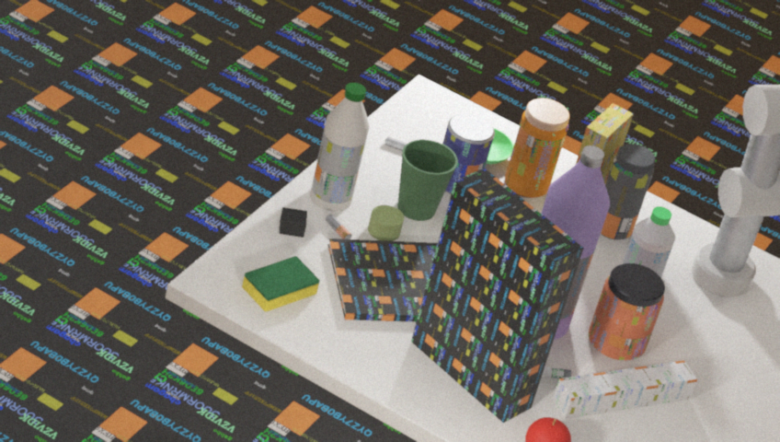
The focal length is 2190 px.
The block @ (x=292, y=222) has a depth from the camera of 11 feet.
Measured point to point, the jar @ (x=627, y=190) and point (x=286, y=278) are 2 feet apart.
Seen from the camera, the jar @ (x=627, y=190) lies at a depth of 11 feet.
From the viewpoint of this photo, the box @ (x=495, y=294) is 10 feet away.
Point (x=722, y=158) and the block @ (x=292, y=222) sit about 6 feet from each other.
